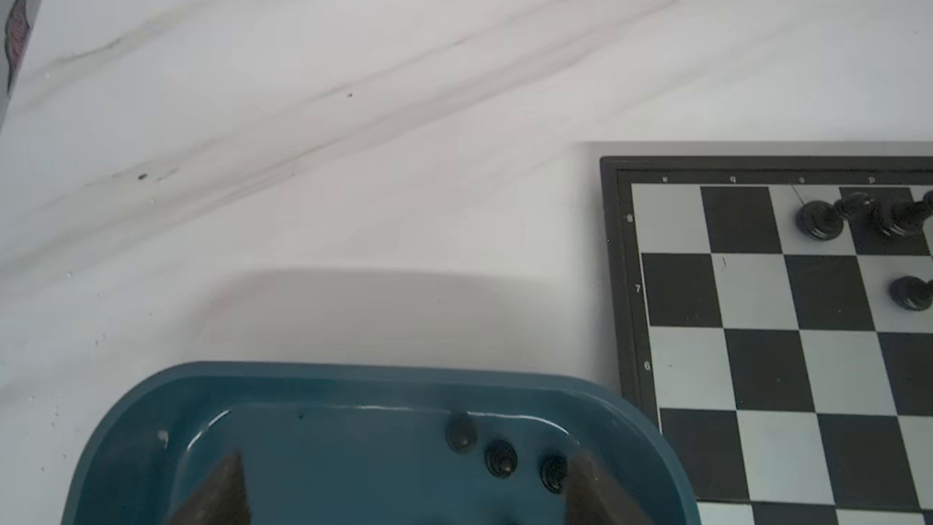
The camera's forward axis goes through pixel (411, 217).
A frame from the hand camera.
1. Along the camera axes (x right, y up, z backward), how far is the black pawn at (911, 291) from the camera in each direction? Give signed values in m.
(0.242, -0.036, -0.229)
